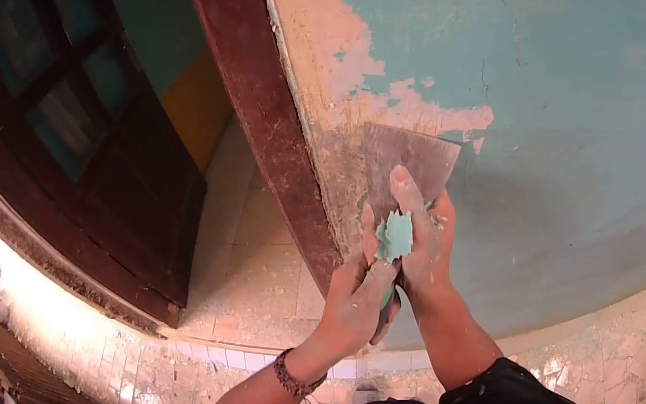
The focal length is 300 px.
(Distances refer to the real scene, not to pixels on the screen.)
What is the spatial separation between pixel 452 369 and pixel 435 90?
31.7 centimetres

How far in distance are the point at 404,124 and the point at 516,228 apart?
0.268 m

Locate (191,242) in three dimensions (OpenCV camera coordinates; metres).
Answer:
(-0.735, 0.236, 1.533)

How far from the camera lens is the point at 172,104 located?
2.000m

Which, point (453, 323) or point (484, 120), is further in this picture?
point (453, 323)

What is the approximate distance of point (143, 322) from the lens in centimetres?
118.9

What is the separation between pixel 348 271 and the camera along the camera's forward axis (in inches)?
10.77

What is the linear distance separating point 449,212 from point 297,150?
0.158 m

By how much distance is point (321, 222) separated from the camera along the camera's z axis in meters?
0.383

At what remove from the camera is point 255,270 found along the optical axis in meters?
1.409

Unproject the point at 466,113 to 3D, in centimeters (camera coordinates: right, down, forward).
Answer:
(13.2, -7.9, 24.0)

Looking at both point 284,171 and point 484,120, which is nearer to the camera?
point 484,120

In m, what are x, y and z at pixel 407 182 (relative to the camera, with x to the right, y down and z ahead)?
(0.075, -0.017, 0.256)

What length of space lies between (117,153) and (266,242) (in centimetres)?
84.3

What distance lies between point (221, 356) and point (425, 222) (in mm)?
1439

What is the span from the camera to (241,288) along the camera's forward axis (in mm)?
1371

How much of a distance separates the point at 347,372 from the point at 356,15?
4.476 ft

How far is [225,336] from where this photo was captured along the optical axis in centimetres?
121.4

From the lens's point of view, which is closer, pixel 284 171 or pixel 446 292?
pixel 446 292

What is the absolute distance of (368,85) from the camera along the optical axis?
0.735ft

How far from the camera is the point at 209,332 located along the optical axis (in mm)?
1219
